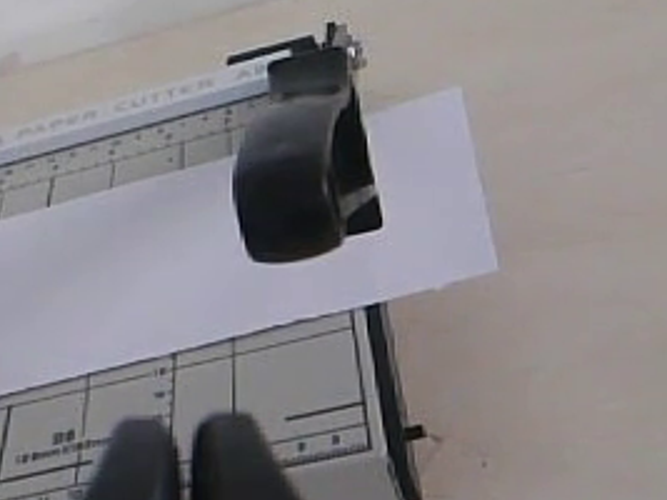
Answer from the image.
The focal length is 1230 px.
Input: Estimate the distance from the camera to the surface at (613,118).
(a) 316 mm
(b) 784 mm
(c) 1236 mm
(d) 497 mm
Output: (d) 497 mm
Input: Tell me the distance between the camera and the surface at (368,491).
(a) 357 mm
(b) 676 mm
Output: (a) 357 mm
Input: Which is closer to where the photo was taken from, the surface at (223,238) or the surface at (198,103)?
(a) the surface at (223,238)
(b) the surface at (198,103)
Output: (a) the surface at (223,238)
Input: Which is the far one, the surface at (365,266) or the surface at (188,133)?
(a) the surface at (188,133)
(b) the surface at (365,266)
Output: (a) the surface at (188,133)
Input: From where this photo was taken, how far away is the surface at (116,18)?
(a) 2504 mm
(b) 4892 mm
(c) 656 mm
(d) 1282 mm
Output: (c) 656 mm
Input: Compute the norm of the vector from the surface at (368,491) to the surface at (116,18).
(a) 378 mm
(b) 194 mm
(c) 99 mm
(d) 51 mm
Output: (a) 378 mm
